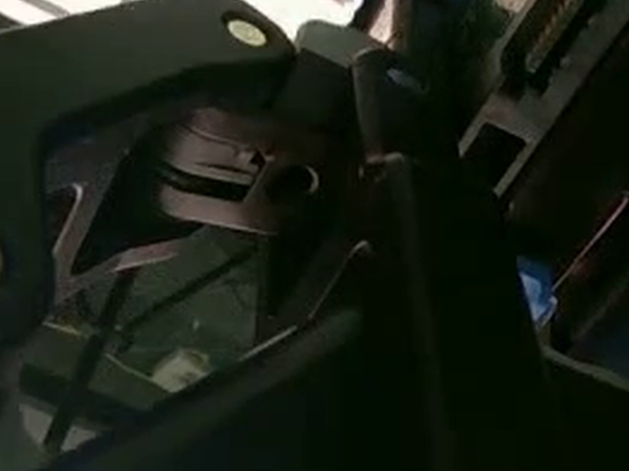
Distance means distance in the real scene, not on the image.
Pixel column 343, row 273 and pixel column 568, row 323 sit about 0.043 m from each other.
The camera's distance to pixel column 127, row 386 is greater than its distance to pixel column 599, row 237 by 1.823 m.
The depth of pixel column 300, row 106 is 0.114 m.
